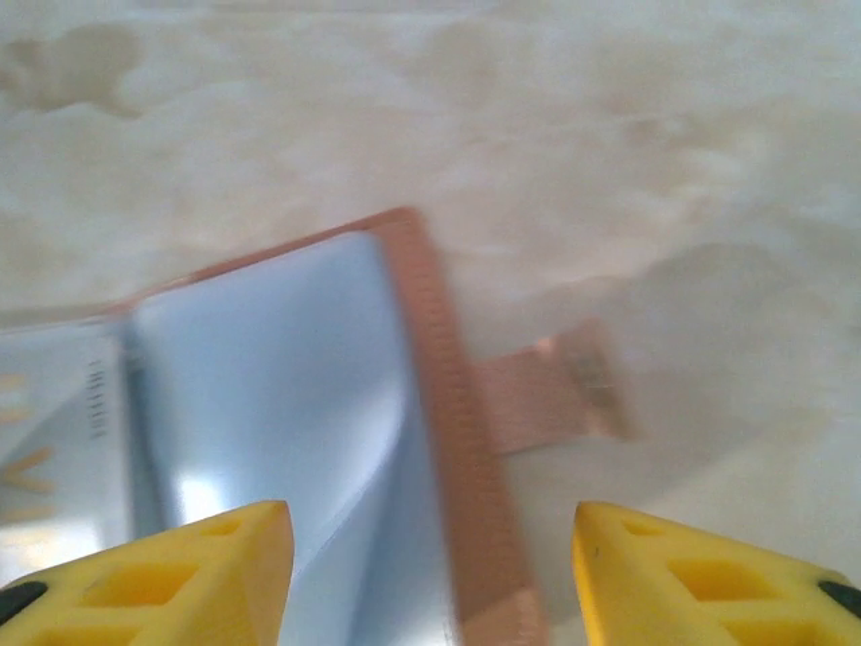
fingertips to the card at column 54, row 444 along approach axis = 2.9 cm
the card at column 54, row 444 lateral side = left
